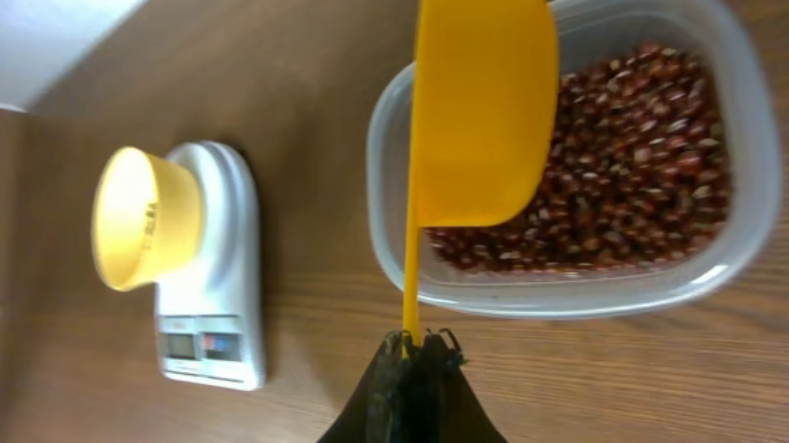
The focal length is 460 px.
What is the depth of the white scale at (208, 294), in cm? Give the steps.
Actual size ≈ 21.5 cm
Edge pixels: (201, 143), (212, 384)
Size in pixels = √((212 − 201)² + (384 − 143)²) = 241 px
Distance from the camera = focal length × actual size / size in pixels = 460 × 21.5 / 241 = 41.0 cm
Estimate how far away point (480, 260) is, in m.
0.22
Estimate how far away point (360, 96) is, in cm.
35.0
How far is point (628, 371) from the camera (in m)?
0.22
